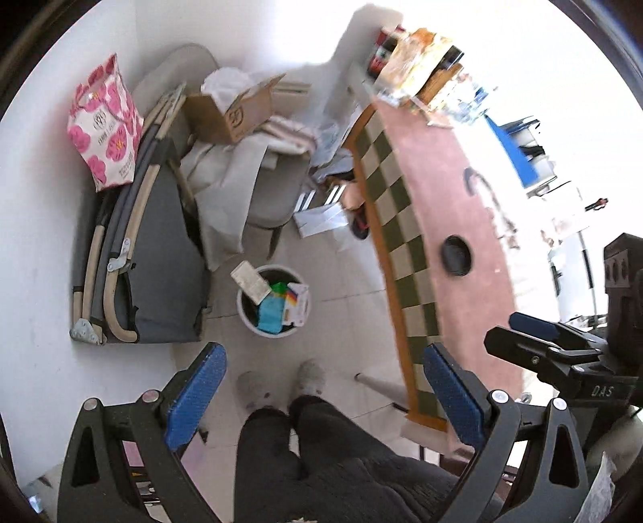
> The spot at pixel [328, 262] further away than the spot at pixel [187, 94]? Format: JSON
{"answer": true}
> Camera-to-spot at pixel [424, 118] range in cm? Format: JSON
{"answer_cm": 60.2}
> For my depth test, please say which of the spot at pixel [295, 259] and the spot at pixel [193, 95] is the farther object. Format: JSON
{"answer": "spot at pixel [295, 259]"}
> Looking from the camera, how much further away is the spot at pixel [239, 210] than the spot at pixel [121, 249] in cm? Format: JSON
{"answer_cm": 34.2}
